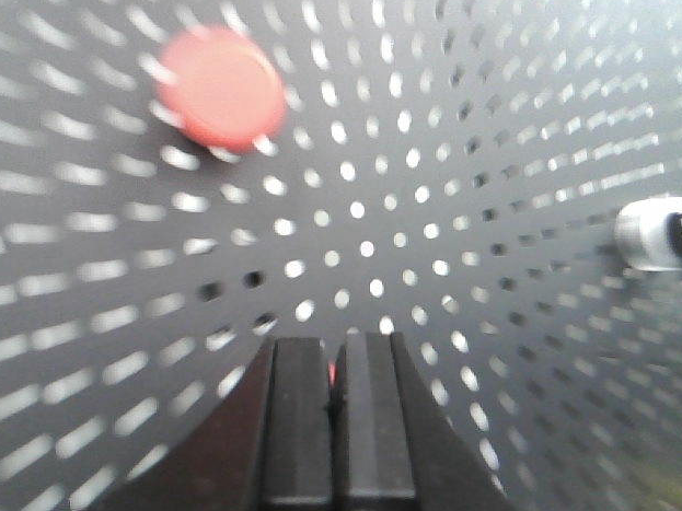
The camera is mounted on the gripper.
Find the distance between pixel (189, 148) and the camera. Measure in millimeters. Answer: 188
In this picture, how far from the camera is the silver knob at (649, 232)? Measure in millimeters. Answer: 262
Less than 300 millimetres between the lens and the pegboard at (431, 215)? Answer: Yes.
